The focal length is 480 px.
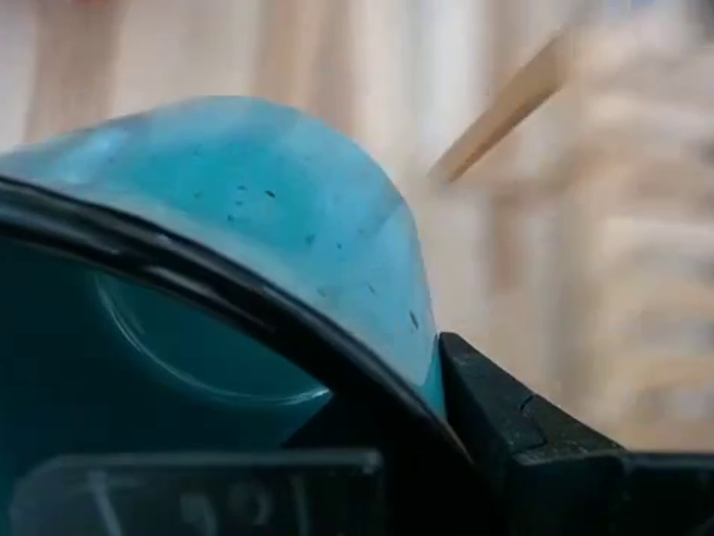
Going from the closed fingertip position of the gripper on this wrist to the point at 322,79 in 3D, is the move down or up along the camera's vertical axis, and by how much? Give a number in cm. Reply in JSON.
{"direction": "up", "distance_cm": 15.6}

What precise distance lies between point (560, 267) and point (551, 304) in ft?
0.098

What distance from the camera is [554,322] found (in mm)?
350

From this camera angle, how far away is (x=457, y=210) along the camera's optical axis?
352mm

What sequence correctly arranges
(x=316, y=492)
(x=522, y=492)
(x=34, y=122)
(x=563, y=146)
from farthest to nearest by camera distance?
(x=563, y=146) > (x=34, y=122) > (x=522, y=492) > (x=316, y=492)

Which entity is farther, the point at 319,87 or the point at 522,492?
the point at 319,87

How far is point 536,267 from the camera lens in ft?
1.163

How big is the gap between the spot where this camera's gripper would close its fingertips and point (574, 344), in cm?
28.4

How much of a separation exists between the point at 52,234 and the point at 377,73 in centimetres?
33.8

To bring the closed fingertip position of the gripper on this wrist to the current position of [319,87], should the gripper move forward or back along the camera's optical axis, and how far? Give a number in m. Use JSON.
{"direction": "forward", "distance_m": 0.244}

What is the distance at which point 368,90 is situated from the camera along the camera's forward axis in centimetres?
35.7

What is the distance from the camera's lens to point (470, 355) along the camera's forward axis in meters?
0.092

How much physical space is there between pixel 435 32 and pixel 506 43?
0.059m

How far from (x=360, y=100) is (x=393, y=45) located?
5.4cm

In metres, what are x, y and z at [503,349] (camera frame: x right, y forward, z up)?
(0.105, 0.340, -0.058)

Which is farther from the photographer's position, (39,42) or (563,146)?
(563,146)

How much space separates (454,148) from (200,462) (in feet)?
1.121

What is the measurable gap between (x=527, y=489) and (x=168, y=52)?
364 millimetres

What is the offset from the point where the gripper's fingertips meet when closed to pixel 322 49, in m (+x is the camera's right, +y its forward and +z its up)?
(-0.041, 0.249, 0.180)

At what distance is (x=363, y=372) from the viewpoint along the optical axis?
0.210 feet

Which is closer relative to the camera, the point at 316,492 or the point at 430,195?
the point at 316,492

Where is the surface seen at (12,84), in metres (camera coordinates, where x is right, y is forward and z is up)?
(-0.221, 0.321, 0.118)

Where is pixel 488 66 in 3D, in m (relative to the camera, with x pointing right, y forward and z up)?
(0.104, 0.376, 0.159)

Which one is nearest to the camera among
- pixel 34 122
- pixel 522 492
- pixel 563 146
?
pixel 522 492

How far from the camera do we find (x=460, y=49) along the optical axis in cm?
37.5

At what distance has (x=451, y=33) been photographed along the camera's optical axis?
14.84 inches

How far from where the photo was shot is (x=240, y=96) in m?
0.342
